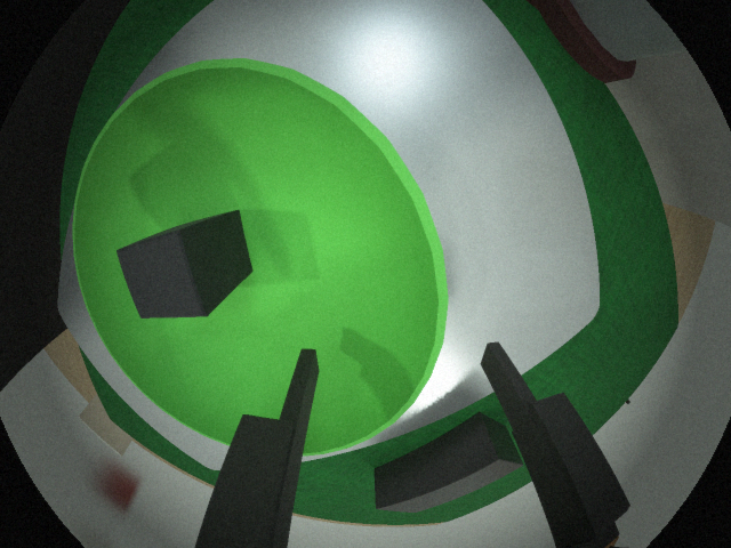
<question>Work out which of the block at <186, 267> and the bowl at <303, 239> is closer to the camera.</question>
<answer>The block</answer>
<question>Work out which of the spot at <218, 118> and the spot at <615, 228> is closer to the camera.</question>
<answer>The spot at <218, 118></answer>
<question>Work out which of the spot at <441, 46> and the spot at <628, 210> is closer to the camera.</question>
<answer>The spot at <441, 46></answer>
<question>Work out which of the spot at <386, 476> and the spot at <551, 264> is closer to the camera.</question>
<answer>The spot at <551, 264></answer>
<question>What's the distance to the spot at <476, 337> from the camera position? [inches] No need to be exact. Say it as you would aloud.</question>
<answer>Five inches</answer>
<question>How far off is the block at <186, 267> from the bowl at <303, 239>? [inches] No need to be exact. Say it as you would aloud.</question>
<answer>Two inches</answer>
